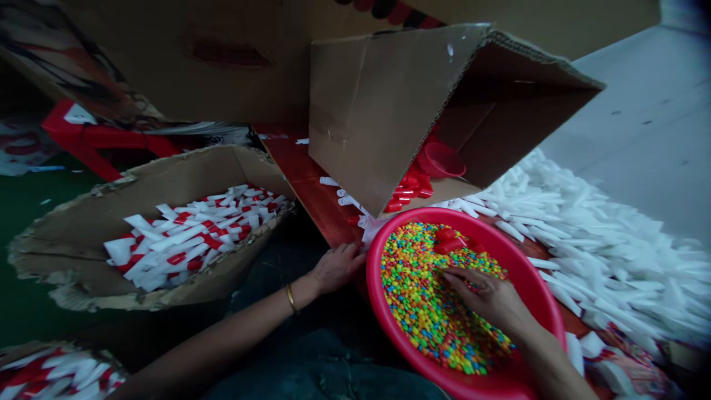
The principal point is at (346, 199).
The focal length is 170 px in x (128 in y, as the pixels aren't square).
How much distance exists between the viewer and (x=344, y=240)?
1.254ft

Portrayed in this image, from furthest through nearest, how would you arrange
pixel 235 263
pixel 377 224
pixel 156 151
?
pixel 156 151
pixel 235 263
pixel 377 224

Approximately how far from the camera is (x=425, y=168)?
47.4 cm

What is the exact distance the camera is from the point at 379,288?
23.3 centimetres

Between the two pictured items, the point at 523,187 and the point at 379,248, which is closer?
the point at 379,248

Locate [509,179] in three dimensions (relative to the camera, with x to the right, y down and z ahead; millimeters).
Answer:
(605, -98, 647)

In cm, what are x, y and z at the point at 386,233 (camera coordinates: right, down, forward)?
(6.5, 7.5, 29.1)

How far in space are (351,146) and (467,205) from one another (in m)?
0.48

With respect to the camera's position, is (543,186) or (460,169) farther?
(543,186)

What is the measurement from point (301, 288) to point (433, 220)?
0.32 m

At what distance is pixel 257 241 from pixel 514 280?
0.58 metres

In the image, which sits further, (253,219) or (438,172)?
(253,219)

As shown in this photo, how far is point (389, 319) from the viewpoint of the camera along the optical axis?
8.50 inches

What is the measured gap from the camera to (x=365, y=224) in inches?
14.81

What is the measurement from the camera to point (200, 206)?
626 millimetres

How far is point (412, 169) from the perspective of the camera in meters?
0.45

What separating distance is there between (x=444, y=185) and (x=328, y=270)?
0.39 m

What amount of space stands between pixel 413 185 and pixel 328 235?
0.23 metres

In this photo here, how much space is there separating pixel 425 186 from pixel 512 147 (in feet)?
0.77

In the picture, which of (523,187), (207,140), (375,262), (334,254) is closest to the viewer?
(375,262)

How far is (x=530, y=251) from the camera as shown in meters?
0.53

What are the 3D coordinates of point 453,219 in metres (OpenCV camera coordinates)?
(0.232, 0.056, 0.380)

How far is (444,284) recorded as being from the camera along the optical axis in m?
0.31
